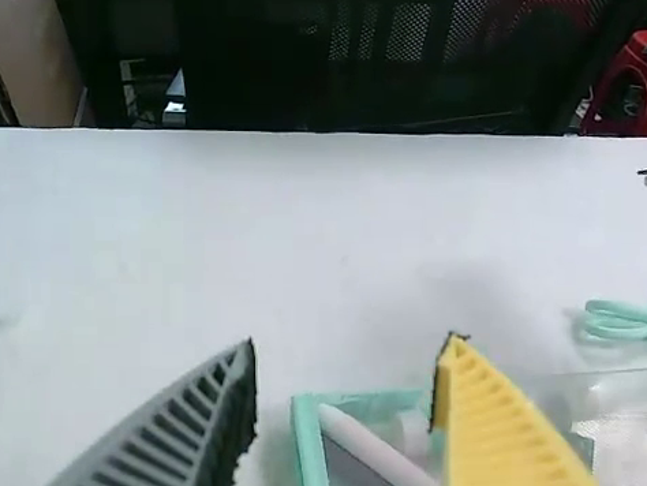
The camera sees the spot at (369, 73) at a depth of 66.7 centimetres.
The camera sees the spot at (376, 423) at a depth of 30.3 centimetres.
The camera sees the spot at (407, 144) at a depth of 50.5 centimetres.
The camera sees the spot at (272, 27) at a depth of 62.6 centimetres.
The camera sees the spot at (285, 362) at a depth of 33.4 centimetres.
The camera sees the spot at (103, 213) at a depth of 41.9 centimetres.
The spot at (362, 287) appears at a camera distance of 37.8 centimetres.
